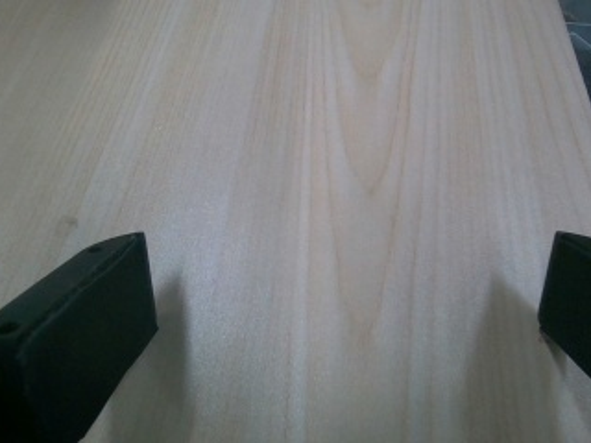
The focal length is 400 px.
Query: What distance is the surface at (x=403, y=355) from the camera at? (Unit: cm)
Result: about 9.3cm
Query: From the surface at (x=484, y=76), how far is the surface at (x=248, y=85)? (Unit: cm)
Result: about 7.9cm
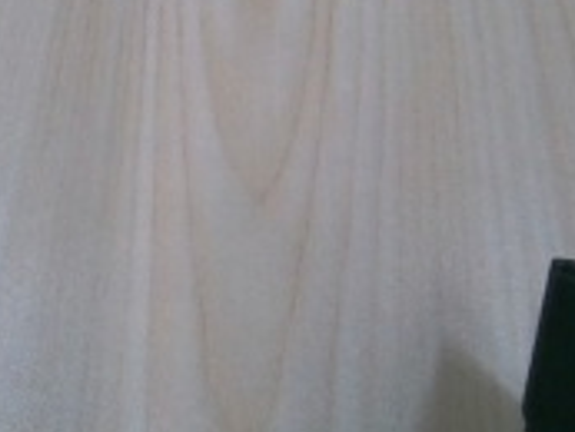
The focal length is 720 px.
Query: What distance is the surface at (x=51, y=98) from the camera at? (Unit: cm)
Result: about 11.9cm
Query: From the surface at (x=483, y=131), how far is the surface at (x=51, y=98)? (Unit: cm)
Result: about 7.4cm
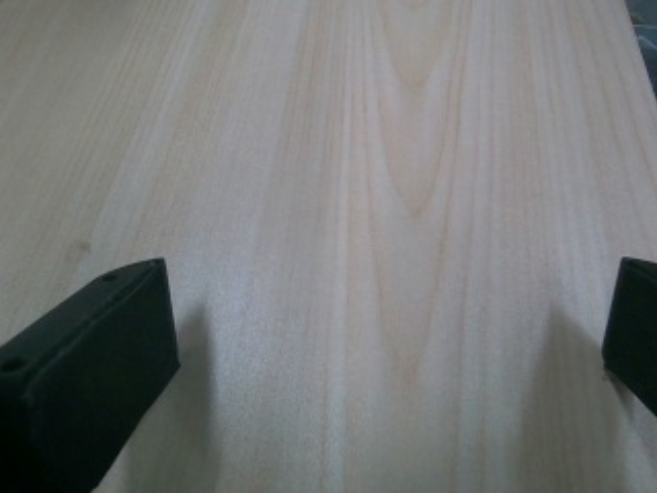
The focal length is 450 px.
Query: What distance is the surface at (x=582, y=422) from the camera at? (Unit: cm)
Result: about 9.0cm
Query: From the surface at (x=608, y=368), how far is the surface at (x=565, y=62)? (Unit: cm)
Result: about 9.4cm
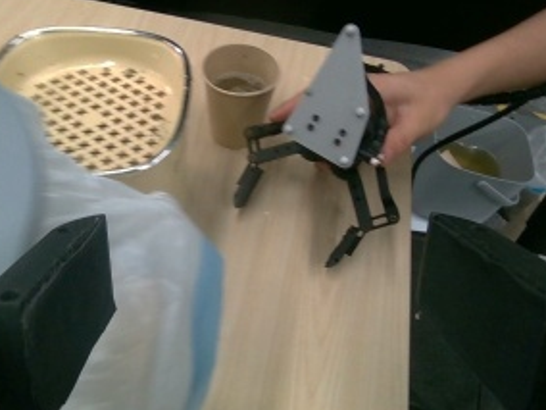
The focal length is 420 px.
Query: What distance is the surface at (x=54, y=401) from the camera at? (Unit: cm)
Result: about 6.6cm
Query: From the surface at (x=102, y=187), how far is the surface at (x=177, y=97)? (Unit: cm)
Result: about 20.9cm
